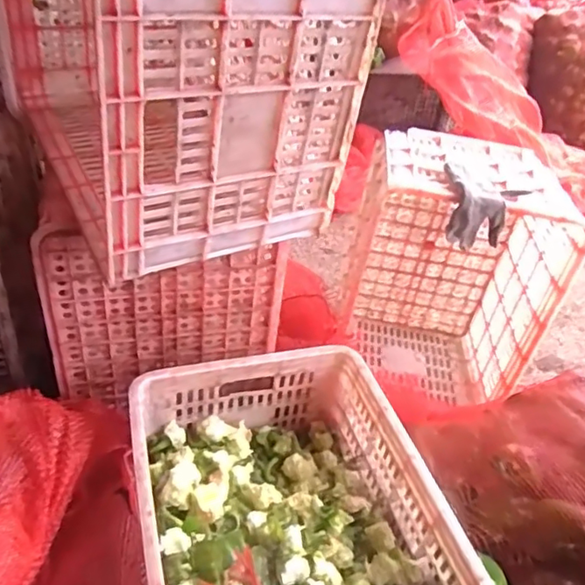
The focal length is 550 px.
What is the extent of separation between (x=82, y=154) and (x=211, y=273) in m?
0.251

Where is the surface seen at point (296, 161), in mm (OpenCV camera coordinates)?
(5, -149, 614)

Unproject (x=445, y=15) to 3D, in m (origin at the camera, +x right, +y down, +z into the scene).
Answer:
(0.499, -0.907, 1.758)

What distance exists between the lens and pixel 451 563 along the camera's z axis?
2.155ft

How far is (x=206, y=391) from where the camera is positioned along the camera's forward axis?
0.836 metres

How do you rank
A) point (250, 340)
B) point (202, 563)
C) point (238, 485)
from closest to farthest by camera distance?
point (202, 563)
point (238, 485)
point (250, 340)

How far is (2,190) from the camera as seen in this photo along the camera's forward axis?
0.873 metres

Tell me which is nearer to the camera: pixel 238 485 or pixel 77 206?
pixel 77 206

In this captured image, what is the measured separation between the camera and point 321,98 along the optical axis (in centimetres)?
57.7

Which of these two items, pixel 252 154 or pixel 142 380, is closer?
pixel 252 154

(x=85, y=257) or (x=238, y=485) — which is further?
(x=238, y=485)

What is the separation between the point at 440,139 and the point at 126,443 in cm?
76.8

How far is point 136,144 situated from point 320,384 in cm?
53.9

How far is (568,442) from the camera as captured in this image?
2.540ft

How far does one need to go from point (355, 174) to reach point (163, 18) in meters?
1.376

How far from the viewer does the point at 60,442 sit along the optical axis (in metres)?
0.733

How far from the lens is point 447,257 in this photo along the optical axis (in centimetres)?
121.2

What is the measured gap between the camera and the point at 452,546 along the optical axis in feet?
2.177

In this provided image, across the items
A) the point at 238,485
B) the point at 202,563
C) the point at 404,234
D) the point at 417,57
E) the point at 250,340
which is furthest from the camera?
the point at 417,57

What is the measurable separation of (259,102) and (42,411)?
516mm

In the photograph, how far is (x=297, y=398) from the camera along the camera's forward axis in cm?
91.7

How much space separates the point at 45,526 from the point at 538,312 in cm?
84.2

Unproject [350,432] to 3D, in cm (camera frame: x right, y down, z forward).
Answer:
(9.5, 22.5, 89.9)
